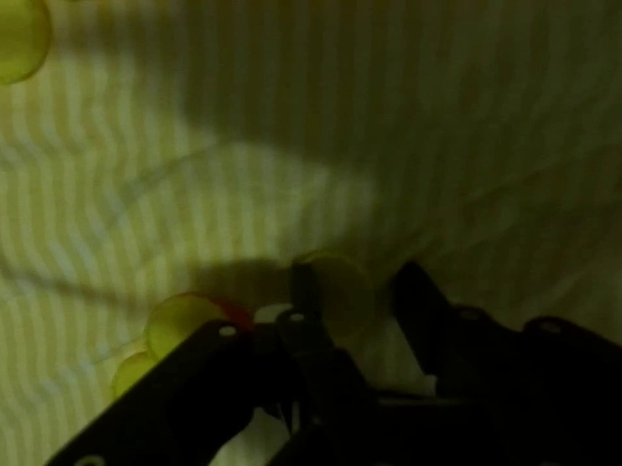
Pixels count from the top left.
Input: Please report the distance between the lens and the yellow disc @ 346,298.
[A] 16 centimetres
[B] 10 centimetres
[C] 7 centimetres
Output: A
Input: What's the length of the vector from the spot at pixel 400,362 to the spot at pixel 514,126?
[A] 5 centimetres
[B] 9 centimetres
[C] 3 centimetres
Output: B
Input: Which has the larger depth value, the spot at pixel 420,55 or the spot at pixel 161,377?
[A] the spot at pixel 161,377
[B] the spot at pixel 420,55
Output: B
Input: What's the camera depth reading for the spot at pixel 238,270?
[A] 16 centimetres
[B] 8 centimetres
Output: A
Input: Please tell me the depth of the spot at pixel 400,362 as seen from the camera.
[A] 18 centimetres
[B] 10 centimetres
Output: A
